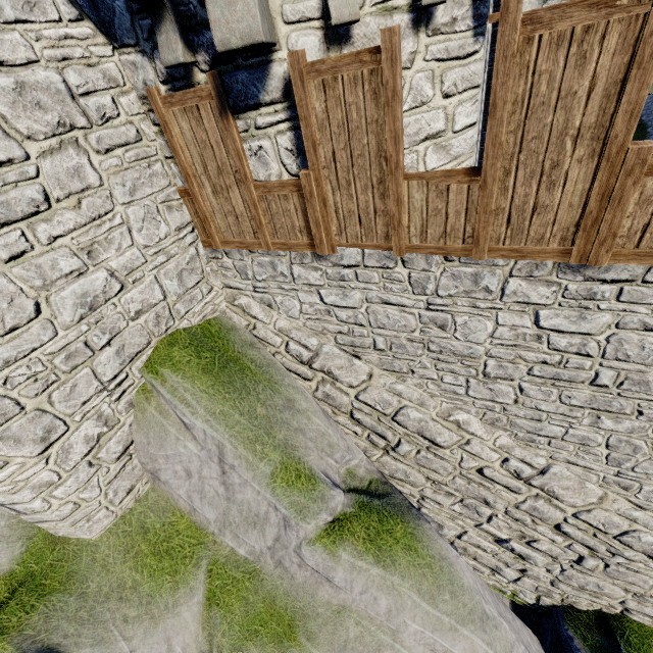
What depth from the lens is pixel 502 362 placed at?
15.5ft

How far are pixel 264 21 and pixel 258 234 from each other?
2388 millimetres

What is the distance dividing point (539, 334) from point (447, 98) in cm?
333

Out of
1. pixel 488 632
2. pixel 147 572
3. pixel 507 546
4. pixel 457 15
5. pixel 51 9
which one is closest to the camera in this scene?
pixel 51 9

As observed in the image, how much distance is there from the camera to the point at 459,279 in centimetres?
413

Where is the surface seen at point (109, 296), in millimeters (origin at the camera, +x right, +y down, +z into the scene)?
(-2848, -395, 4289)

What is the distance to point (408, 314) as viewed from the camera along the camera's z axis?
190 inches

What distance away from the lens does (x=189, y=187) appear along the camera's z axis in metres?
4.83

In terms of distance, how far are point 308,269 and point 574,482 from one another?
5.82 meters

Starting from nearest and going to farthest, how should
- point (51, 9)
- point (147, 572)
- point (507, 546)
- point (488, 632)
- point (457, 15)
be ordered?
point (51, 9) < point (457, 15) < point (147, 572) < point (488, 632) < point (507, 546)

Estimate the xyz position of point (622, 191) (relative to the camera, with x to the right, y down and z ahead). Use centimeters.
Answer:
(261, -119, 288)

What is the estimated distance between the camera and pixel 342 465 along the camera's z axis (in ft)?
19.2

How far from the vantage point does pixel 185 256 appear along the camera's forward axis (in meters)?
5.29

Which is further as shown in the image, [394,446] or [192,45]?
[394,446]

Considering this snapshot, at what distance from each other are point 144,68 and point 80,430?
4.57 m

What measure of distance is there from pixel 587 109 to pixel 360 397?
4.91m

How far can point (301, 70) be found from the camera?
328cm

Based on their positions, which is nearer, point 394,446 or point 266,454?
point 266,454

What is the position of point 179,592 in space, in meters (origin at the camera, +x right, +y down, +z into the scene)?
(-2.17, 3.91, 4.80)

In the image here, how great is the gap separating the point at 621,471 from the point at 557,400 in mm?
1843

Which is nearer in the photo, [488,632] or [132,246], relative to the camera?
[132,246]

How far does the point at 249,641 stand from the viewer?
188 inches

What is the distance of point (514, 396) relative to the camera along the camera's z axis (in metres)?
5.04
